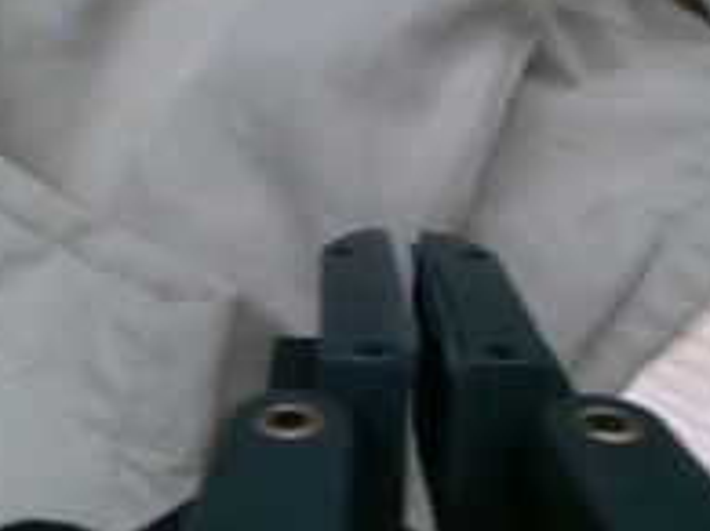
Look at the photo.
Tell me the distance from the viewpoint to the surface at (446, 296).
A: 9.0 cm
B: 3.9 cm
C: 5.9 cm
A
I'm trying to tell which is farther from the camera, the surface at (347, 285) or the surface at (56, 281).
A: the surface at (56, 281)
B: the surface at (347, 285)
A
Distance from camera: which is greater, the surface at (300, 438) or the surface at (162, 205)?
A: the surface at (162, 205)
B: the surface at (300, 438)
A
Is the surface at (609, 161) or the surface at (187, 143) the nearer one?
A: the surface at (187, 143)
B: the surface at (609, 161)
A
